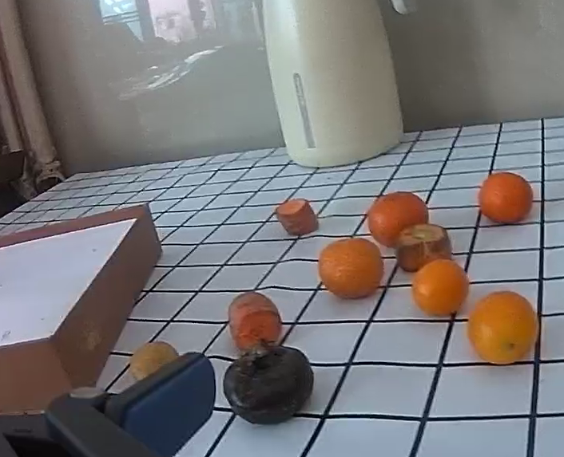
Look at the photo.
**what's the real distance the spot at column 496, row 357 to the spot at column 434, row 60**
~49.5 cm

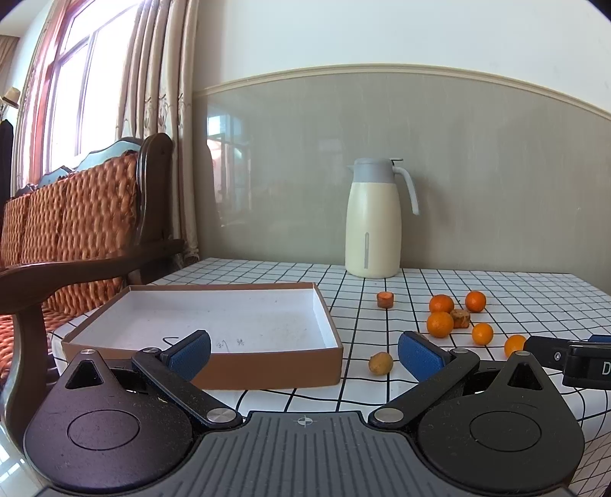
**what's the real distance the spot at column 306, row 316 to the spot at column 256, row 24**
~93.4 cm

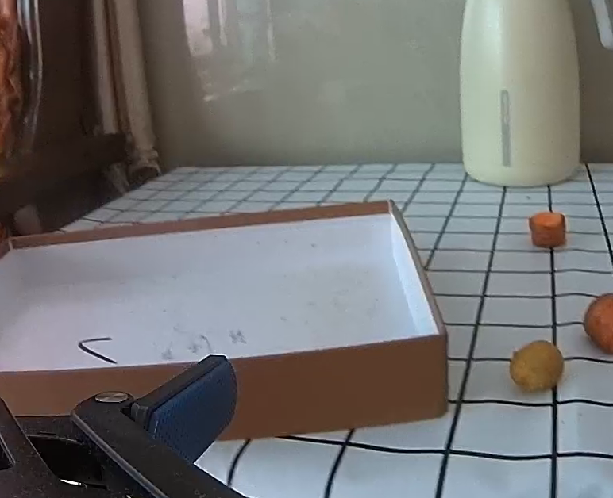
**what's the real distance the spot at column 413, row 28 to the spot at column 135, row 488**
~72.1 cm

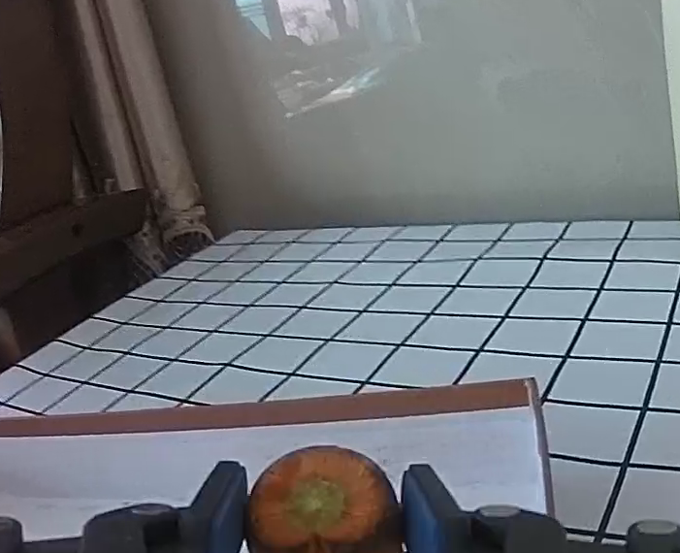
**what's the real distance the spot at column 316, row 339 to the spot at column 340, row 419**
~16.6 cm

